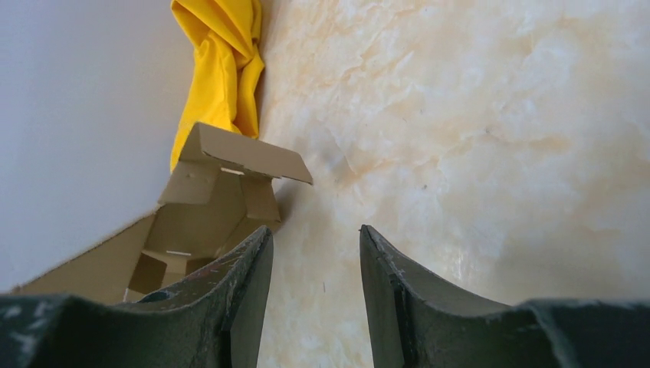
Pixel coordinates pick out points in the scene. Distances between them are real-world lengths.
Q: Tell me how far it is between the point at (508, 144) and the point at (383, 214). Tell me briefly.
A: Straight line: 8.7 centimetres.
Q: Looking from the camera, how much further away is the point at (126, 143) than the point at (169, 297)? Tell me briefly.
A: 63.4 centimetres.
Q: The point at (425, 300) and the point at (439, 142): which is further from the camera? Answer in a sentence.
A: The farther one is the point at (439, 142).
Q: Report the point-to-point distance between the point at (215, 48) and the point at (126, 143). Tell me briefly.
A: Roughly 38.5 centimetres in a straight line.
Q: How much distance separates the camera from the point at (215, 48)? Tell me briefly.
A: 45.3 centimetres or so.
